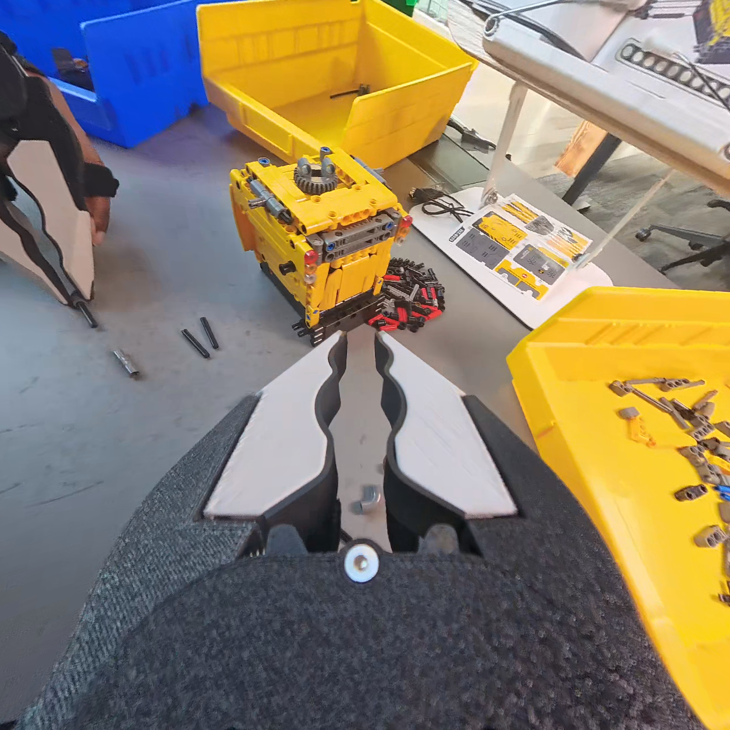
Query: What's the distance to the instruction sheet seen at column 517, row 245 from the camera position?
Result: about 358 mm
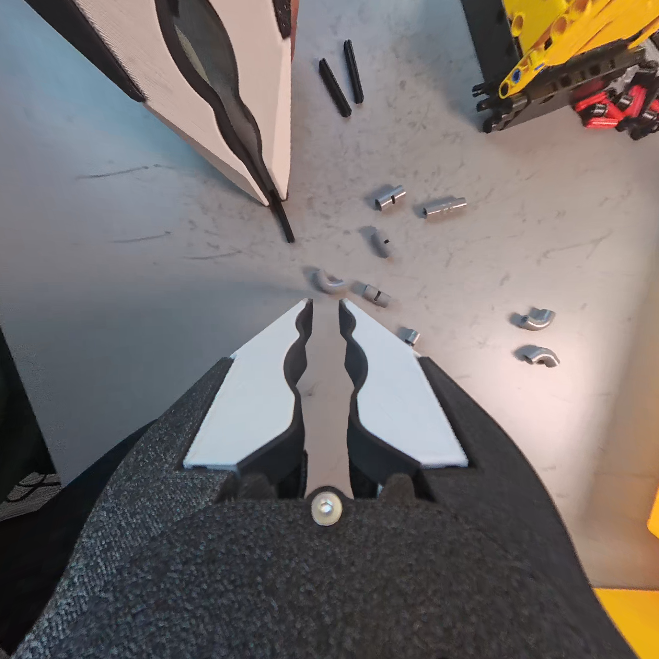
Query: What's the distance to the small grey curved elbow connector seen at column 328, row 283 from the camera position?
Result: about 163 mm
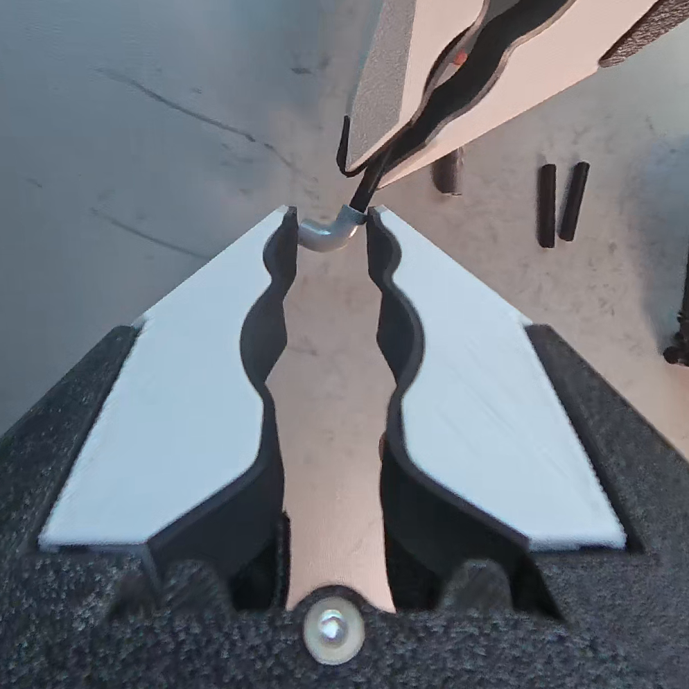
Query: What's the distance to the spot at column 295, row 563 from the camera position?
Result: about 185 mm
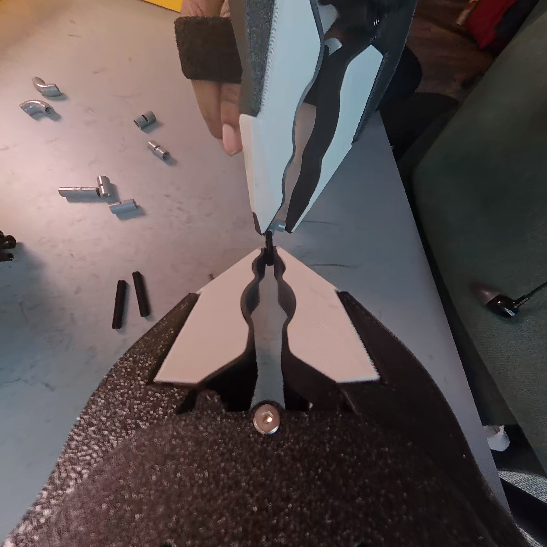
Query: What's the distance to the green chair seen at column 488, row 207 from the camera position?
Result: about 152 mm
